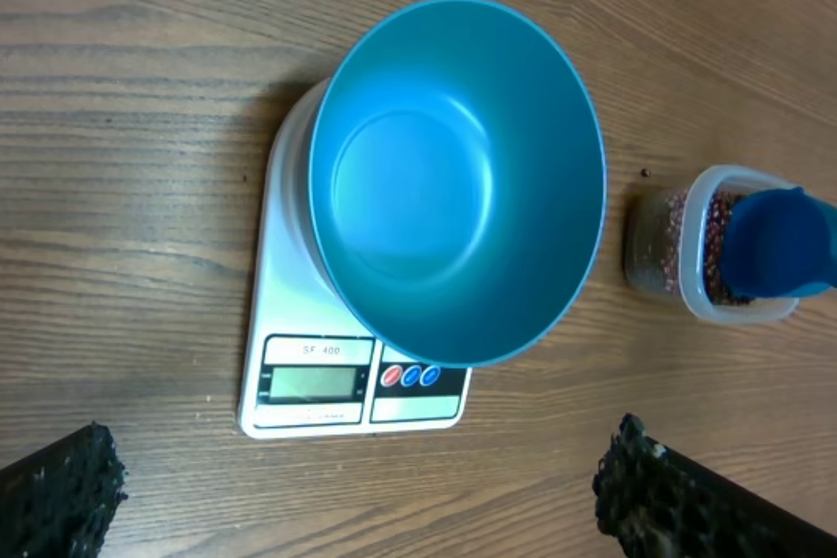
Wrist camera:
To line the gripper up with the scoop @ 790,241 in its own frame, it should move 32 centimetres right and 7 centimetres down.
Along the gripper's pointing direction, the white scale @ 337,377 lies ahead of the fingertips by 18 centimetres.
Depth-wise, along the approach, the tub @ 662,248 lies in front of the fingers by 29 centimetres.
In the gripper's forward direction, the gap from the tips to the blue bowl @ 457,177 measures 23 centimetres.
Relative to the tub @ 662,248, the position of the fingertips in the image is lower.
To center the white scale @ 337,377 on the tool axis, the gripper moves 2 centimetres left and 12 centimetres down.
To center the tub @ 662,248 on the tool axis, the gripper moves 22 centimetres right and 8 centimetres down.
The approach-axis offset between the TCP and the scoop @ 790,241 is 29 centimetres.
